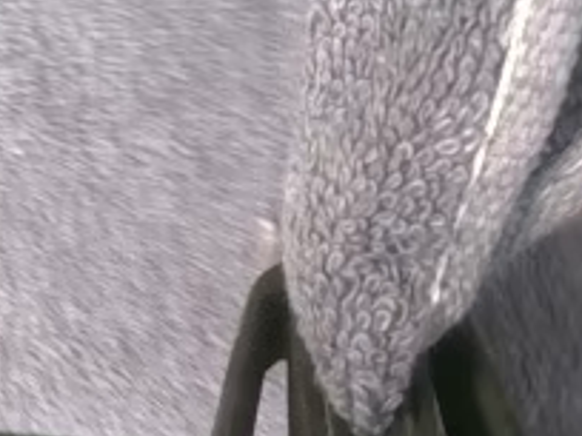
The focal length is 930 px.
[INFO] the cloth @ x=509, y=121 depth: 97 mm
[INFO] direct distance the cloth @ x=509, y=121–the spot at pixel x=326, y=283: 26 mm
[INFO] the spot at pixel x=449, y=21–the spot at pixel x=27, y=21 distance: 132 mm
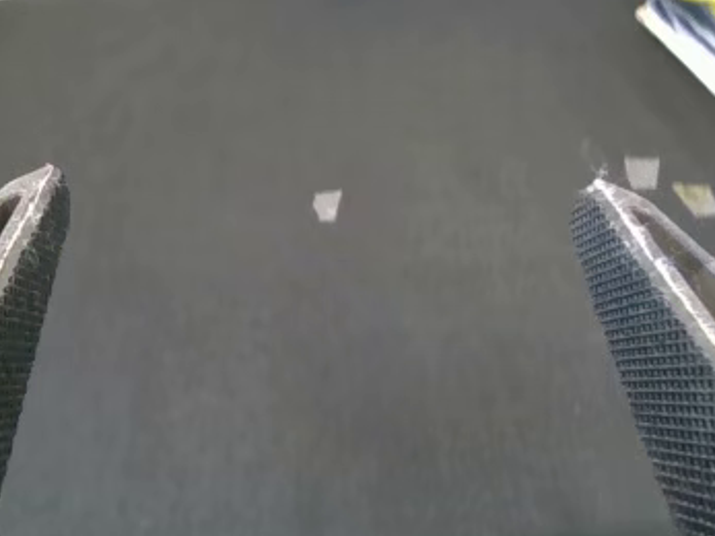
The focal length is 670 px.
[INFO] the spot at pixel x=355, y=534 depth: 327 mm
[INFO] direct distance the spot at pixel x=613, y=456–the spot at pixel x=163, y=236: 316 mm
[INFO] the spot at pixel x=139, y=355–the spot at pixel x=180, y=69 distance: 351 mm
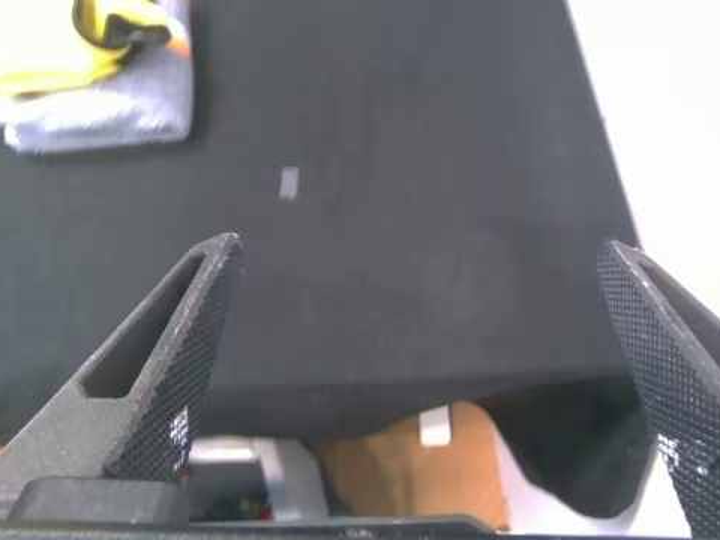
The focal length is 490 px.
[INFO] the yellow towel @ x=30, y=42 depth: 411 mm
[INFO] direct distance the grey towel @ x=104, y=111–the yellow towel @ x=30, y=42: 73 mm
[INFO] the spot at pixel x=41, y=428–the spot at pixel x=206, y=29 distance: 541 mm
